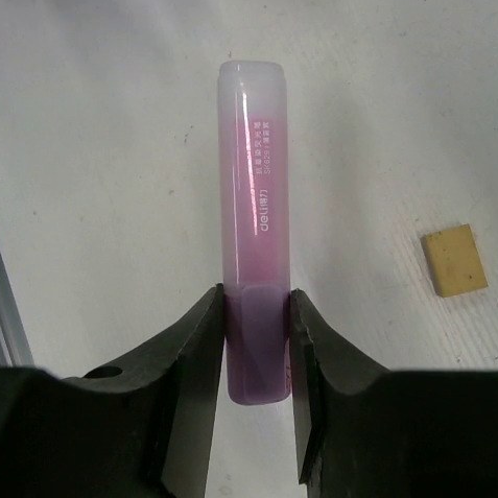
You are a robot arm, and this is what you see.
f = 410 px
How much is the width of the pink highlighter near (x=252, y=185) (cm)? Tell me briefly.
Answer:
The estimated width of the pink highlighter near (x=252, y=185) is 2 cm.
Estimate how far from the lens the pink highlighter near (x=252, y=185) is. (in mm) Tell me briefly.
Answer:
The pink highlighter near (x=252, y=185) appears at a camera distance of 135 mm.
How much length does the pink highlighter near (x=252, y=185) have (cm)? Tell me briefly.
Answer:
The actual length of the pink highlighter near (x=252, y=185) is close to 11 cm.
